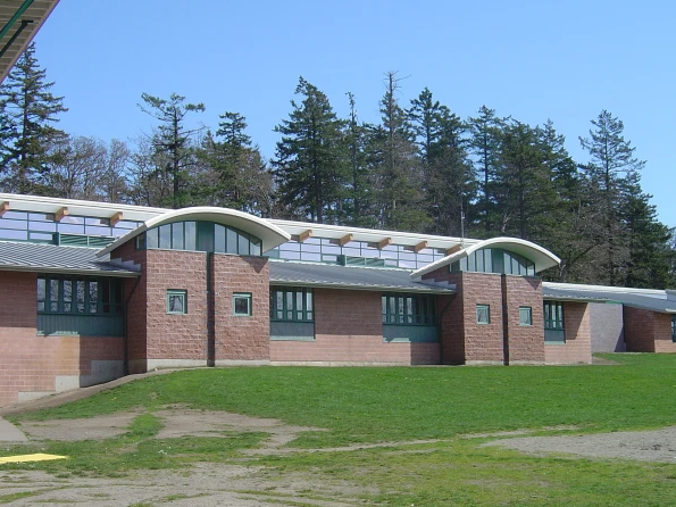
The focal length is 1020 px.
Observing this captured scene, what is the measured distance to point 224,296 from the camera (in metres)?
34.5

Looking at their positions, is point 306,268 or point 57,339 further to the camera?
point 306,268

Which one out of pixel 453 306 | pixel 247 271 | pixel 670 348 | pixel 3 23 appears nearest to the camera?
pixel 3 23

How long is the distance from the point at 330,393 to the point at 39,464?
14350 mm

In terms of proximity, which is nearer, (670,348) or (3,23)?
(3,23)

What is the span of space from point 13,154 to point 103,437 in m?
47.1

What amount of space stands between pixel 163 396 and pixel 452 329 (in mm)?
17961

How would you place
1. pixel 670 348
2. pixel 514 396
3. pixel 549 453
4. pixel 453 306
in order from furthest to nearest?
pixel 670 348 > pixel 453 306 > pixel 514 396 > pixel 549 453

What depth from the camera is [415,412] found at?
83.1 ft

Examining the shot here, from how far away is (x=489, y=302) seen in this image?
43030 millimetres

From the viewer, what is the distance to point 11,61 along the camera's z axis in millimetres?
23966

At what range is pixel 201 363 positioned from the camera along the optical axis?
33.7 m

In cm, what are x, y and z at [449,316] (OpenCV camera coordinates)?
(467, 264, 4287)

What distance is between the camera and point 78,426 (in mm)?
22310

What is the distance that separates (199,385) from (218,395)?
1.63 metres

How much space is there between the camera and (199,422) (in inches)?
915

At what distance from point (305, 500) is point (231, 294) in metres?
23.0

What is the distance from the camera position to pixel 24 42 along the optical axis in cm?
2271

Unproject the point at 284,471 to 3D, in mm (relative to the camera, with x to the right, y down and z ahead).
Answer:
(-784, 3187, 14946)

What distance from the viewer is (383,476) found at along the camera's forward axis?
14.4m

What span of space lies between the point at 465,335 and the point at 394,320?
119 inches

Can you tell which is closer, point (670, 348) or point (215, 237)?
point (215, 237)

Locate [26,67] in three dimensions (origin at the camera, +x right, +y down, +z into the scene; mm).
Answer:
(-20706, -12353, 66825)
